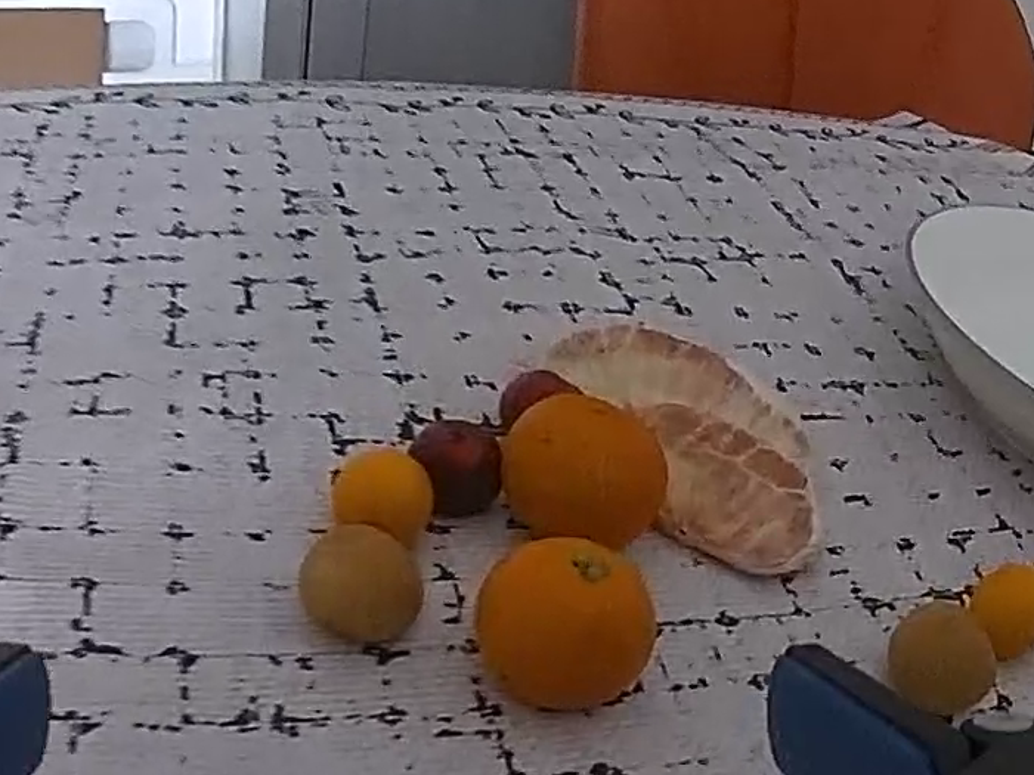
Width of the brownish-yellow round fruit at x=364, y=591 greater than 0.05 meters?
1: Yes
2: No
2
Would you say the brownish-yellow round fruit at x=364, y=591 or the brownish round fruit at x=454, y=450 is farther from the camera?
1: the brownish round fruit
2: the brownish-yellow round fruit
1
